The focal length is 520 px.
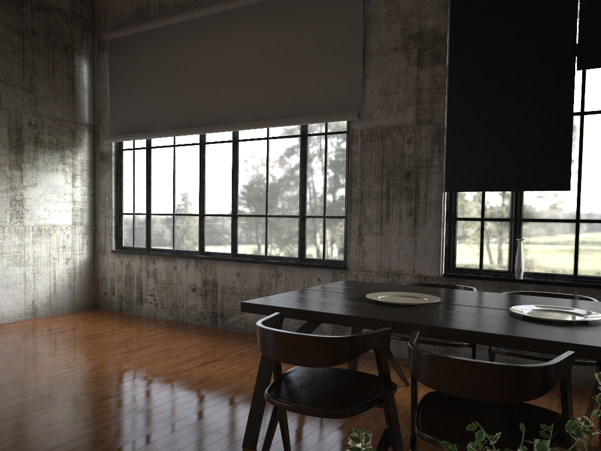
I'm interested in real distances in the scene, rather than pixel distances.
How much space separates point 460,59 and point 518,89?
70 cm

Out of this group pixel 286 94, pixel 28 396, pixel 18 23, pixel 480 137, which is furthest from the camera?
pixel 18 23

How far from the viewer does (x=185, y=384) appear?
16.0 feet

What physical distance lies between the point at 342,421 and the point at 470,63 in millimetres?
3852

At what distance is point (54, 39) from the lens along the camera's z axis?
7940 millimetres

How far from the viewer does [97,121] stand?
8.61 m

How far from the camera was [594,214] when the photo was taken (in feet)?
16.4

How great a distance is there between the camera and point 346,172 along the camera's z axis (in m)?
6.35

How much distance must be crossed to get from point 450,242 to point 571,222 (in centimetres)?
119

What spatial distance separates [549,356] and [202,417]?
2650 millimetres

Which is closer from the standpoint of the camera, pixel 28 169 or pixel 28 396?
pixel 28 396

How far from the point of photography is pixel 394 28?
5881 mm

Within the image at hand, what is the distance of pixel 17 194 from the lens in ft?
24.8

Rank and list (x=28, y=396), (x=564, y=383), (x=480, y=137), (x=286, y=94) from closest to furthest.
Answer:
(x=564, y=383) < (x=28, y=396) < (x=480, y=137) < (x=286, y=94)

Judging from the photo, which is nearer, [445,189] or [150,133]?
[445,189]

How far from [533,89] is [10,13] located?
6988 millimetres

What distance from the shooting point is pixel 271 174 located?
695 cm

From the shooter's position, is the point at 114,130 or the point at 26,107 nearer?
the point at 26,107

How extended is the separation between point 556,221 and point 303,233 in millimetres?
2935

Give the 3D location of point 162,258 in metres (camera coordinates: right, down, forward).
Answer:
(-2.11, 0.24, 7.92)

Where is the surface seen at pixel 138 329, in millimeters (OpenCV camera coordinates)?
(-2244, 1205, 7220)

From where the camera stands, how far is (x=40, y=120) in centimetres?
780

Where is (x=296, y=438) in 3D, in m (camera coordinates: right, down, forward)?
(-0.03, 1.41, 3.73)
